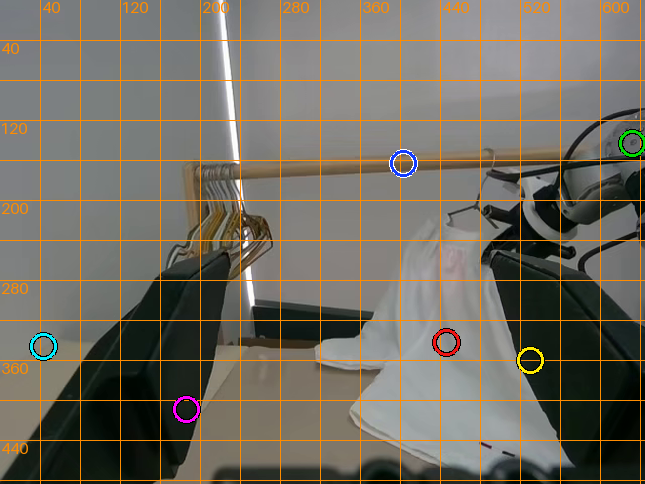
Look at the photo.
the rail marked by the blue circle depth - 63 centimetres.
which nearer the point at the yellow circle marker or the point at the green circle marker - The point at the yellow circle marker.
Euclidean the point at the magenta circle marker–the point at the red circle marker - 63 centimetres.
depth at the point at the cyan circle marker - 74 centimetres.
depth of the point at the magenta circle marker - 7 centimetres.
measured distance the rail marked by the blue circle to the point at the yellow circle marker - 57 centimetres.
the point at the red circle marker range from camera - 65 centimetres.
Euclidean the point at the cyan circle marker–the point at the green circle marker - 93 centimetres.
